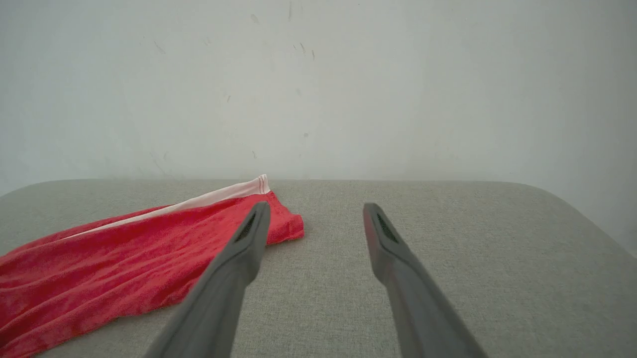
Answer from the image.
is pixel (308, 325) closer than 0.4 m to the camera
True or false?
True.
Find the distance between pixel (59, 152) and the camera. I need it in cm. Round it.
Close to 64 cm.
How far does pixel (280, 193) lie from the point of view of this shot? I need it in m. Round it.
Its depth is about 0.40 m.
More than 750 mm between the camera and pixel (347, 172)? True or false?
False.
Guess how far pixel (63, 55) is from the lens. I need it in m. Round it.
It's 0.49 m away.
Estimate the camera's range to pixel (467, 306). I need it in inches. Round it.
It's about 8 in away.
